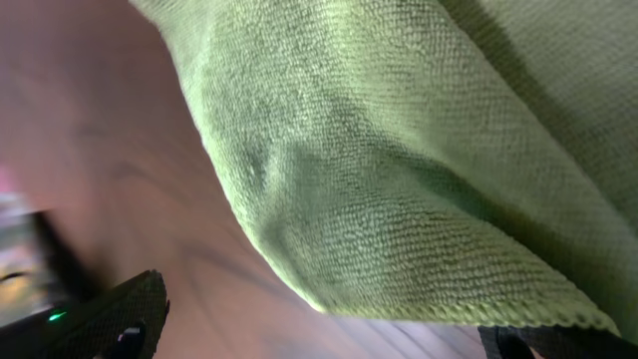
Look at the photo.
The displacement from the fingertips to the cloth near (417, 124) in the end-effector frame is three centimetres right, four centimetres up and three centimetres forward.
